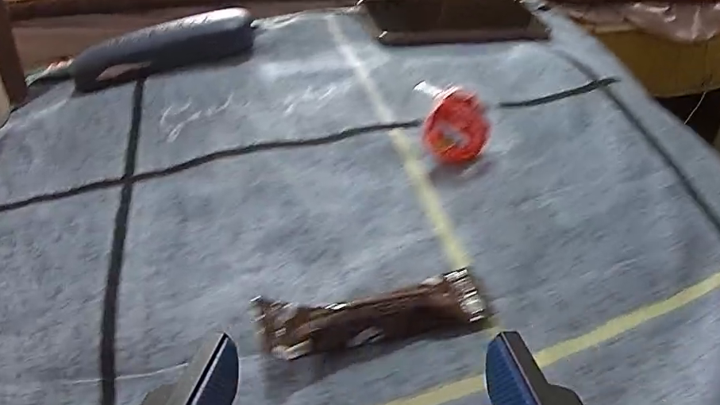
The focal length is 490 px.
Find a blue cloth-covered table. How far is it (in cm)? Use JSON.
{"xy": [49, 302], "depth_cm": 19.1}
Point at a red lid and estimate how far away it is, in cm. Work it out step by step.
Pixel: (453, 132)
Opposite edges: (449, 86), (461, 167)
Apparent size = √((461 - 449)² + (167 - 86)²) = 82 px
Physical size ≈ 4.4 cm
Depth = focal length × physical size / apparent size = 490 × 4.4 / 82 = 26.3 cm
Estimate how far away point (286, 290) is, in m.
0.201
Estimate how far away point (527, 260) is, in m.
0.209
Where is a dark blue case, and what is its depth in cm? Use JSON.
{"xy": [167, 48], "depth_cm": 33.0}
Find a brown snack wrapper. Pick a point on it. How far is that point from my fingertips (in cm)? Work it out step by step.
Where the fingertips would meet: at (359, 343), depth ≈ 13.1 cm
Brown snack wrapper: at (372, 314), depth ≈ 18.1 cm
Forward = object depth - fingertip depth = 18.1 - 13.1 = 5.0 cm
Right of the fingertips ≈ 0.5 cm
Down from the fingertips ≈ 0.2 cm
Straight-line distance = √(forward² + right² + down²) = √(5.0² + 0.5² + 0.2²) = 5.0 cm
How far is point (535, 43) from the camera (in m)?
0.369
